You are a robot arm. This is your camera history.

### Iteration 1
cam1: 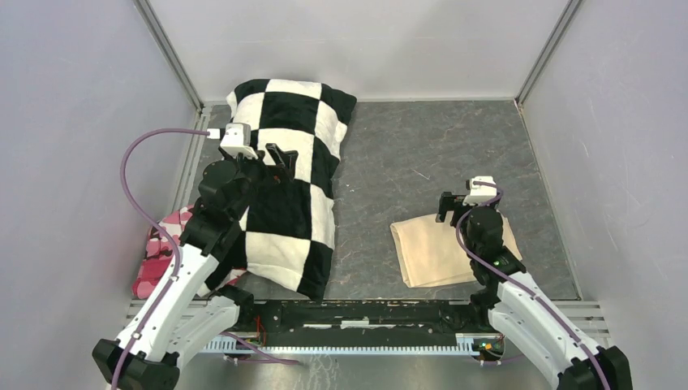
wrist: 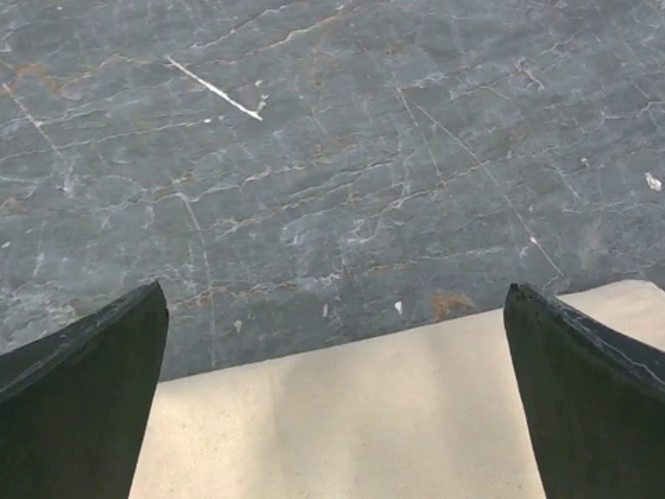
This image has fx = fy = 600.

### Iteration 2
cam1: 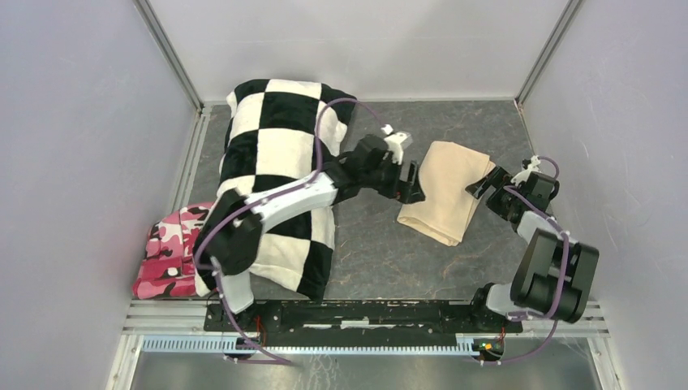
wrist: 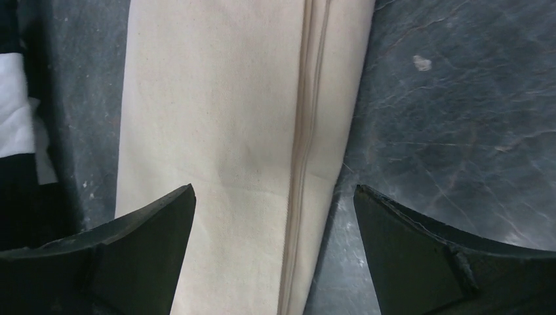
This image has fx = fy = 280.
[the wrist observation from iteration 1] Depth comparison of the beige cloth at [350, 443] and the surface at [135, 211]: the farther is the surface at [135, 211].

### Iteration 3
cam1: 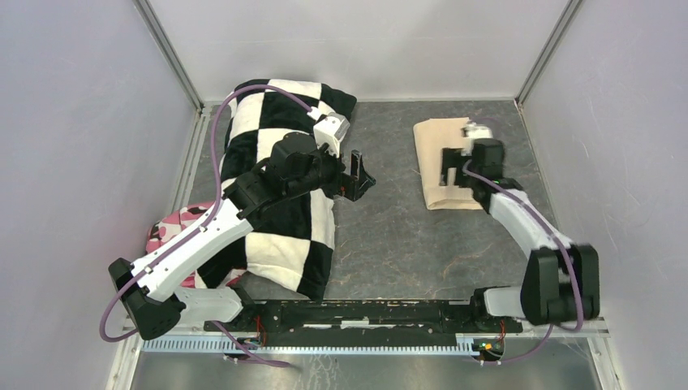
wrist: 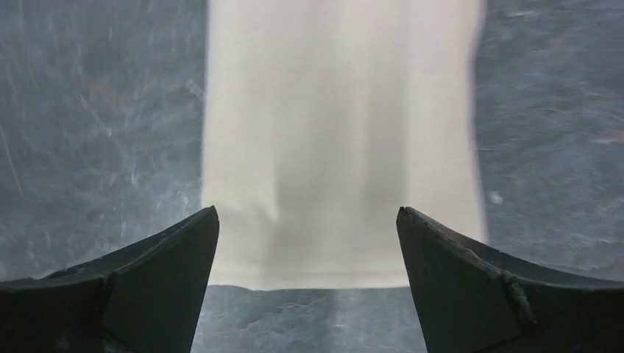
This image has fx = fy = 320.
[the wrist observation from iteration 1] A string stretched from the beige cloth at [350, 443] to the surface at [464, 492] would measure 0.040 metres.
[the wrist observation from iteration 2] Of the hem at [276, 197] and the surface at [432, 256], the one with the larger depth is the hem at [276, 197].
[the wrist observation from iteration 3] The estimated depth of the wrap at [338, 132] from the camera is 0.253 metres.
